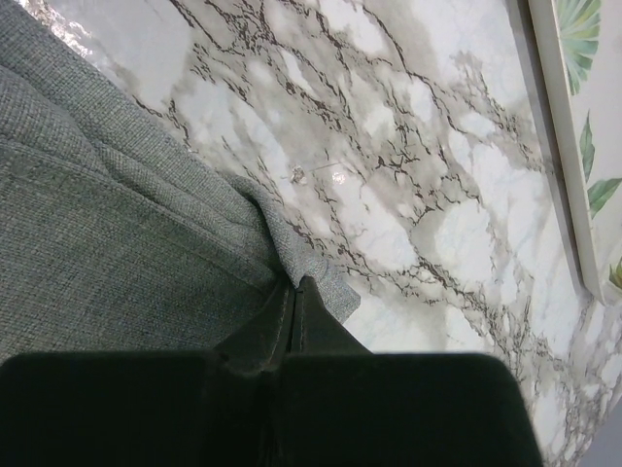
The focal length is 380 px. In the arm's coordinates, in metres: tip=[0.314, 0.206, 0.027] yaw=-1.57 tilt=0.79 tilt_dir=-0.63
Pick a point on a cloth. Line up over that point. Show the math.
Cloth: pixel (132, 248)
Spot straight below the gripper: (280, 274)
Offset right in the image: about -0.056 m
Offset up in the image: about 0.025 m
Image right, in the arm's axes = (cos(yaw), sin(yaw)) = (cos(-1.57), sin(-1.57)) = (0.001, -1.000)
Image up, in the arm's axes = (-sin(yaw), cos(yaw)) = (1.000, 0.001)
Move = offset right * image right + offset up * image up = -0.056 * (0.001, -1.000) + 0.025 * (1.000, 0.001) = (0.025, 0.056) m
Goal = tip + move = (0.314, 0.206) + (0.025, 0.056) = (0.339, 0.262) m
Length of the move = sqrt(0.025^2 + 0.056^2) = 0.061 m
Lined up before the move (within 0.02 m)? 0.061 >= 0.02, so no
